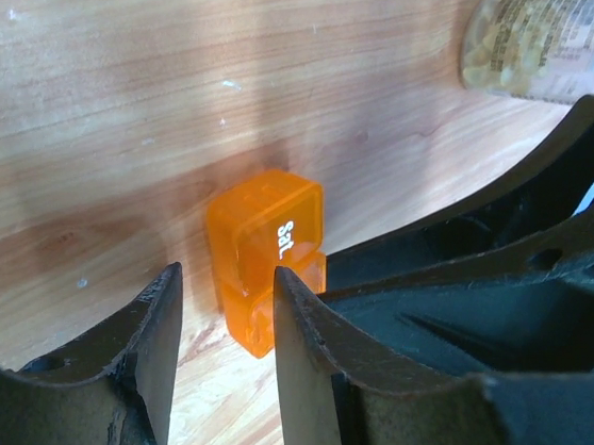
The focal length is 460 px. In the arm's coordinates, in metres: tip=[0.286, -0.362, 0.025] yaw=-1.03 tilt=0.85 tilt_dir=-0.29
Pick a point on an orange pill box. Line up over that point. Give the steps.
Orange pill box: at (265, 215)
Spot straight below the gripper: (227, 276)
Offset right in the picture ≈ 0.010 m
Offset up in the picture ≈ 0.021 m
Picture right, in the arm's axes = (cos(yaw), sin(yaw)) = (cos(-1.03), sin(-1.03)) = (0.515, -0.857)
Picture up, in the arm's axes = (-sin(yaw), cos(yaw)) = (0.857, 0.515)
Move = offset right · picture right + offset up · picture up = 0.010 · (0.515, -0.857) + 0.021 · (0.857, 0.515) = (0.023, 0.002) m
New position = tip + move = (0.286, -0.362) + (0.023, 0.002) = (0.309, -0.360) m
Distance to move = √(0.023² + 0.002²) = 0.023 m
Lined up to begin with (within 0.02 m)? 0.023 ≥ 0.02, so no
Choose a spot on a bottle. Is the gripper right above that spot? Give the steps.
Bottle: at (560, 45)
Spot straight below the gripper: (227, 276)
Offset right in the picture ≈ 0.168 m
Offset up in the picture ≈ 0.074 m
Picture right, in the arm's axes = (cos(yaw), sin(yaw)) = (cos(-1.03), sin(-1.03)) = (0.515, -0.857)
Picture up, in the arm's axes = (-sin(yaw), cos(yaw)) = (0.857, 0.515)
Move = offset right · picture right + offset up · picture up = 0.168 · (0.515, -0.857) + 0.074 · (0.857, 0.515) = (0.150, -0.106) m
New position = tip + move = (0.286, -0.362) + (0.150, -0.106) = (0.436, -0.468) m
Distance to move = √(0.150² + (-0.106)²) = 0.184 m
Lined up (within 0.02 m)? 0.184 ≥ 0.02, so no
